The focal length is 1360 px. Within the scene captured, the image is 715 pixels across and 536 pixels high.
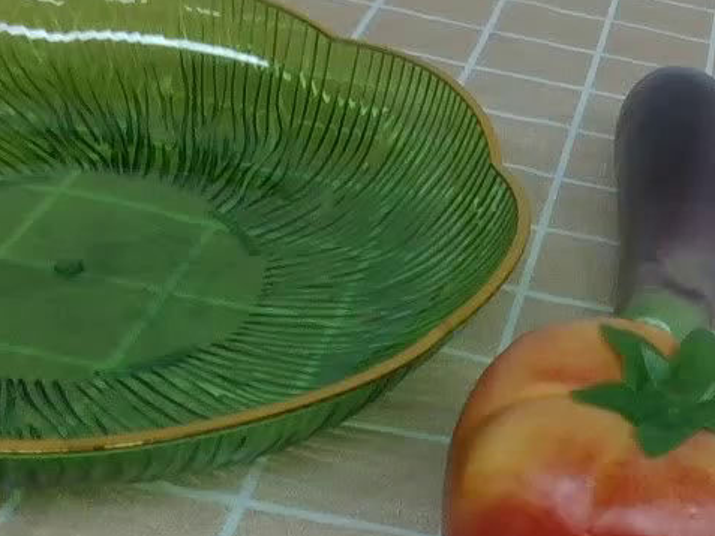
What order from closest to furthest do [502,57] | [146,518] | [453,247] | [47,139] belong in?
1. [146,518]
2. [453,247]
3. [47,139]
4. [502,57]

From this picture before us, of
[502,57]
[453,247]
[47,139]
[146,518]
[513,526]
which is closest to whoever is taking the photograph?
[513,526]

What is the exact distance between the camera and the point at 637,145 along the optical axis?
442 mm

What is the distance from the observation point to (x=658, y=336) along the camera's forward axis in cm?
28.7

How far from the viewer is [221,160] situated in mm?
467

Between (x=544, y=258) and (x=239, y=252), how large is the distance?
9.7cm

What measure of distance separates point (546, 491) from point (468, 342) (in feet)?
0.48

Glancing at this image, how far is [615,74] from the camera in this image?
574 mm

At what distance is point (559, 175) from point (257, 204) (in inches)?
4.41

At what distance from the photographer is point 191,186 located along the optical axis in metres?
0.46

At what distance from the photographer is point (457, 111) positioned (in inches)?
16.89

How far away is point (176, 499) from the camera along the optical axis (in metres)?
0.33

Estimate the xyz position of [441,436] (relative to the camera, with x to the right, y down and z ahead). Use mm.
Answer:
(22, 45, 360)

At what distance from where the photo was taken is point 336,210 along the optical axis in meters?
0.45

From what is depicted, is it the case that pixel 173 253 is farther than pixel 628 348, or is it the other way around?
pixel 173 253

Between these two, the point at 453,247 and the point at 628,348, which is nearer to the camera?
the point at 628,348

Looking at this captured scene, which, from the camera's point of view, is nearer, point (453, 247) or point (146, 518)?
point (146, 518)

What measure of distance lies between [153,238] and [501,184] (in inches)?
4.25

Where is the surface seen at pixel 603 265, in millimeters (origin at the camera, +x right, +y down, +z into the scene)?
(79, -1, 441)

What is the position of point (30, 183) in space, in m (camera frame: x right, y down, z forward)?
(-0.099, -0.025, 0.452)

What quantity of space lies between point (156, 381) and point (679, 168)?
172mm

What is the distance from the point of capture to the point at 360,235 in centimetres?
43.7

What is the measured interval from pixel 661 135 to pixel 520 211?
0.264ft
